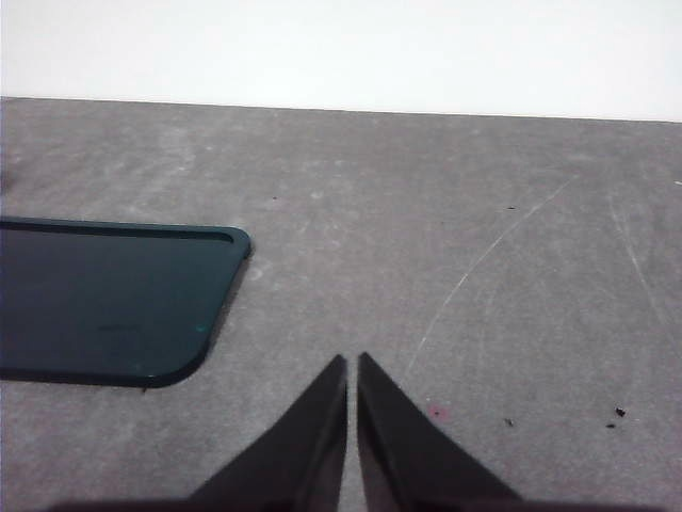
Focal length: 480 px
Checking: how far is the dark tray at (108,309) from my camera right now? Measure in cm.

Maybe 31.2cm.

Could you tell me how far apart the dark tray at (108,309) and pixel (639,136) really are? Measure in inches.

I'd say 25.5in.

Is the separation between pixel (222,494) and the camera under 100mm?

Yes.

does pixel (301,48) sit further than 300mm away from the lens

Yes.

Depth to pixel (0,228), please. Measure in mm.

About 391mm.

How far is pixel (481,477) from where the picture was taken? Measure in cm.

7.1cm, roughly.

